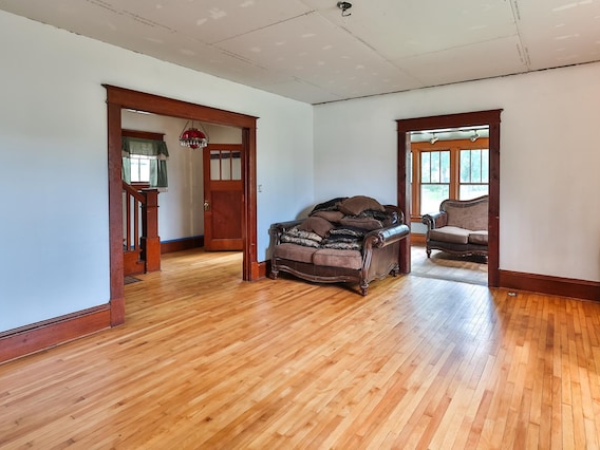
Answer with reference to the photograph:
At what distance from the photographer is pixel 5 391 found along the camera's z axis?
2.40 m

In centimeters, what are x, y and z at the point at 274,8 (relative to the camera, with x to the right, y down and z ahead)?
(-19, -156, 277)

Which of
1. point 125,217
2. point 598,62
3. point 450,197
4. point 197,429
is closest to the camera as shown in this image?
point 197,429

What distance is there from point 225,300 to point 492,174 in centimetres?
355

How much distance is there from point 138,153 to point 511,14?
20.1 ft

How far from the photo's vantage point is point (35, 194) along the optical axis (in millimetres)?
2959

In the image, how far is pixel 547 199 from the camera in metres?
4.42

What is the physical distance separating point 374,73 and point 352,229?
1.90m

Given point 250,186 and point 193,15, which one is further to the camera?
point 250,186

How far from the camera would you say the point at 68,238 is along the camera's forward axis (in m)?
3.19

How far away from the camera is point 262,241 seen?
5329 millimetres

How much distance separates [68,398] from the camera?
231 centimetres

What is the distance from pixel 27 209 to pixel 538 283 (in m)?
5.22

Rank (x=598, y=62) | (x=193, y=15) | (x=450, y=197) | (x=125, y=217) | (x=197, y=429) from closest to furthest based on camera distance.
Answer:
(x=197, y=429), (x=193, y=15), (x=598, y=62), (x=125, y=217), (x=450, y=197)

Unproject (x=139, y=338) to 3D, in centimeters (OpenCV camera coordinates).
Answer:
(-137, 97, 324)

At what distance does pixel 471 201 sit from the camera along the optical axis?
7340 millimetres

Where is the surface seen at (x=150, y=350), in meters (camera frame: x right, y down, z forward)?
(-1.18, 0.99, 3.01)

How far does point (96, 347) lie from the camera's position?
3.07 meters

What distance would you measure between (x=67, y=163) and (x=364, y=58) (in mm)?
2954

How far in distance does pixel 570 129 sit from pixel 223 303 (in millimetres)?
4267

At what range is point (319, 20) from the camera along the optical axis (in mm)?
2979

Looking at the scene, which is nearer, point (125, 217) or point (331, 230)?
point (331, 230)
